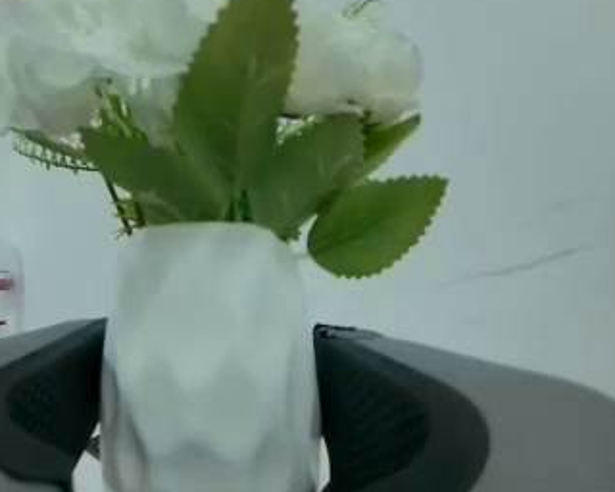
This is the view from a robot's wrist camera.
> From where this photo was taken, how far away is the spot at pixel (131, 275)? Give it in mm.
65 mm
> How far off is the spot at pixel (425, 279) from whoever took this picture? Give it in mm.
806 mm
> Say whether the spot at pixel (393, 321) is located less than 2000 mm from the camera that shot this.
yes
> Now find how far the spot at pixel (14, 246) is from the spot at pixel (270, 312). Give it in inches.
78.3 in
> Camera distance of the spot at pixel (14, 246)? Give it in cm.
115.7 cm
